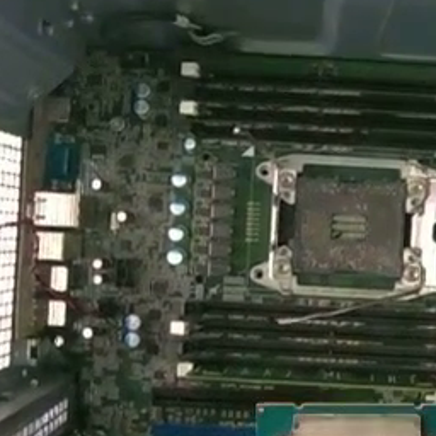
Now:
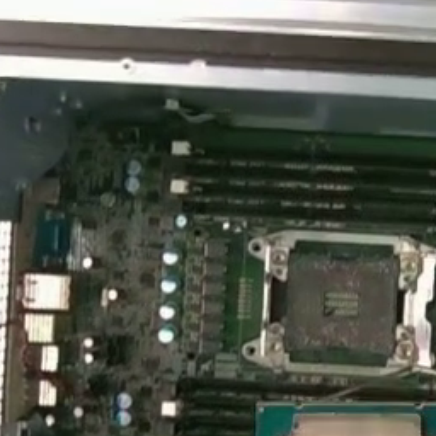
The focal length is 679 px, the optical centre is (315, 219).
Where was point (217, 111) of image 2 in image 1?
[225, 33]
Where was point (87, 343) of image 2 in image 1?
[96, 264]
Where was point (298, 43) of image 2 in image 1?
out of view
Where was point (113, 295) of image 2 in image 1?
[122, 217]
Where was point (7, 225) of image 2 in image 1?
[18, 139]
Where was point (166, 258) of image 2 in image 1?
[174, 180]
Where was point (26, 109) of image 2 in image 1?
[40, 10]
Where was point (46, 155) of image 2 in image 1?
[58, 66]
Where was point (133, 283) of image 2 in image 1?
[142, 207]
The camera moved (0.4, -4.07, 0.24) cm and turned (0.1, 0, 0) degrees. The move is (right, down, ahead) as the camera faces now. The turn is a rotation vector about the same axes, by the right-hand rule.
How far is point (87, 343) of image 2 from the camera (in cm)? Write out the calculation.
Match in image 1: (96, 264)
Lens distortion: small
Without the rotation = (96, 264) rotated by (-0.1, 0, 0) degrees = (96, 265)
Shift in y = 265 - 343 = -78 px
Pixels from centre = 265 - 219 = 46 px
Depth = (focal length * move down - pixels from centre * move ahead) / shift = (679 * (-4.07) - 46 * 0.24) / (-78) = (-2763.53 - 11.04) / (-78) = -2774.57 / (-78) = 35.6 cm
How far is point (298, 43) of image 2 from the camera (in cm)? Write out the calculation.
Match in image 1: out of view, so can't triangulate
Depth ~ 21.6 cm
